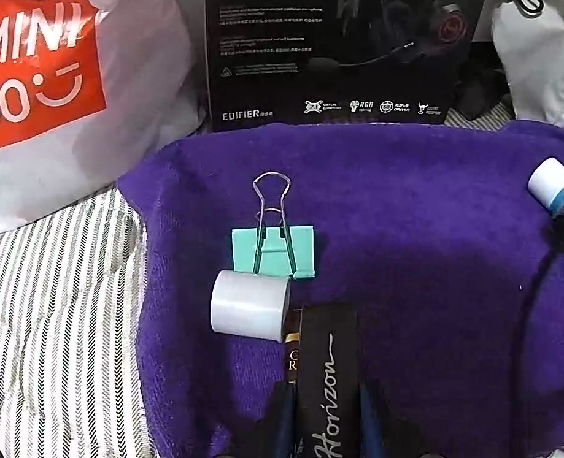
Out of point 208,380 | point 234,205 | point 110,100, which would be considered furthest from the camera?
point 234,205

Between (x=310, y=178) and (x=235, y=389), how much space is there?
139 millimetres

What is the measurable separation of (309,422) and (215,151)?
17.0cm

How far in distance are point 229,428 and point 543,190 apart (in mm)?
264

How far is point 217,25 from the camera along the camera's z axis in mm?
231

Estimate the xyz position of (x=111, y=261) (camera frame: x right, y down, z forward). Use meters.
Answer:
(-0.104, 0.016, 0.212)

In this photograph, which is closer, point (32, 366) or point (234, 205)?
point (32, 366)

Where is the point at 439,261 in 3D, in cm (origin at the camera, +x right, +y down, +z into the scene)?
(9.1, 1.7, 20.3)

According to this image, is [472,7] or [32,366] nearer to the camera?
[32,366]

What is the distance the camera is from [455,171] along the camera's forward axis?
0.831 feet

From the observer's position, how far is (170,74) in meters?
0.23

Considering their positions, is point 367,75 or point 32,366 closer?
point 32,366

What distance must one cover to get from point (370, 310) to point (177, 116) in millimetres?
198

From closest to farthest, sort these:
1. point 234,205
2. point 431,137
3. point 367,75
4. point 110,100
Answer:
point 110,100 < point 234,205 < point 431,137 < point 367,75

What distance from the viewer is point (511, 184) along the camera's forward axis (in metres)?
0.26

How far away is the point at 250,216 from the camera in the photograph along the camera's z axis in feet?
0.73

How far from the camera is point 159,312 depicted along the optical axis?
146 millimetres

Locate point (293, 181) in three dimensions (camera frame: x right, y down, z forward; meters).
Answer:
(0.007, -0.030, 0.237)

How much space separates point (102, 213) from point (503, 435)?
271 mm

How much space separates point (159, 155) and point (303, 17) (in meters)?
0.14

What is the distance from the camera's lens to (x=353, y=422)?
100mm

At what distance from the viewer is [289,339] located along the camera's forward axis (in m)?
0.16

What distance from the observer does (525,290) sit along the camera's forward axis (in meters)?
0.19
